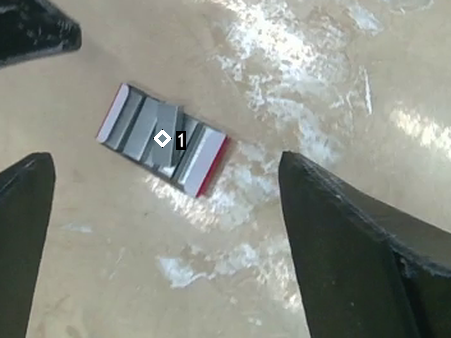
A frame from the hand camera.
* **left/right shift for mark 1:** 3 mm to the left
